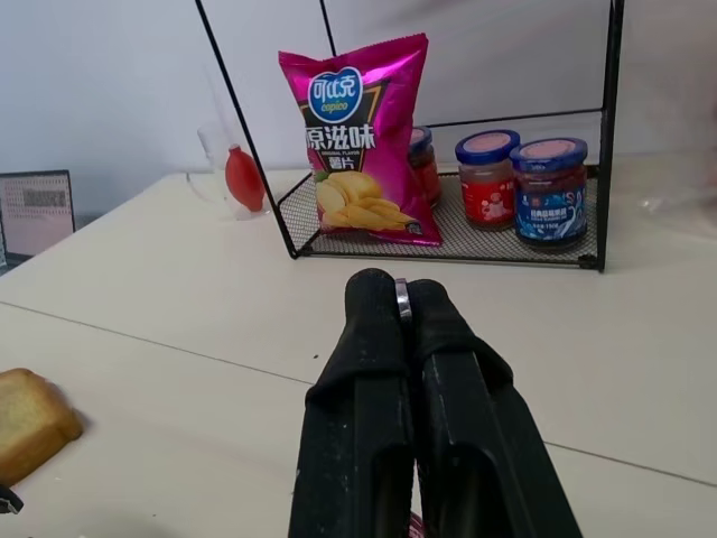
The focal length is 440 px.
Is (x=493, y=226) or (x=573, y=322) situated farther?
(x=493, y=226)

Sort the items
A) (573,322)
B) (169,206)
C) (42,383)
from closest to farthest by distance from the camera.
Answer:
(573,322) < (42,383) < (169,206)

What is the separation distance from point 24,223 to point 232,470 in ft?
3.50

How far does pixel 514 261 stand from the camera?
1.254ft

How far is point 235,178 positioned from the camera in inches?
23.06

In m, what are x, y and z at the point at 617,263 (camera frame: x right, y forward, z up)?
(0.217, 0.356, 0.005)

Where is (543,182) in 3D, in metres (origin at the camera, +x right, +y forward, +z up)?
(0.155, 0.353, 0.071)

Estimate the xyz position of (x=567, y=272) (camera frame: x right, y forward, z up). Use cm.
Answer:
(17.8, 36.1, -0.2)

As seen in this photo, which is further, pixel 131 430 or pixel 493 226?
pixel 493 226

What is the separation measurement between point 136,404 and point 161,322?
110 millimetres

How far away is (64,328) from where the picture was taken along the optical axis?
1.607 ft

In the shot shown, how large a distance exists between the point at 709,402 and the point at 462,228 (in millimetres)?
257

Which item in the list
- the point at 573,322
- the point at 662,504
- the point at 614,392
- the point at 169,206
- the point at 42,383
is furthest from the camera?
the point at 169,206

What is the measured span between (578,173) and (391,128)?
0.517 ft

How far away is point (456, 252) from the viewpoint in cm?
41.4

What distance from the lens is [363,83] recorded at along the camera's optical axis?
37.8 centimetres

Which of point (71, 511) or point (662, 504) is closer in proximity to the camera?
point (662, 504)

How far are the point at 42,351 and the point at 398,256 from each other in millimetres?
388

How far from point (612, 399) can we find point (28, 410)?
1.400 ft

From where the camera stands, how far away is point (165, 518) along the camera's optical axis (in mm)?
265

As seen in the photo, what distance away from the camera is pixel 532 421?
0.208 feet

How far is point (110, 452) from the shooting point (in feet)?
1.05

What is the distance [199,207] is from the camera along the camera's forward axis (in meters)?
0.70
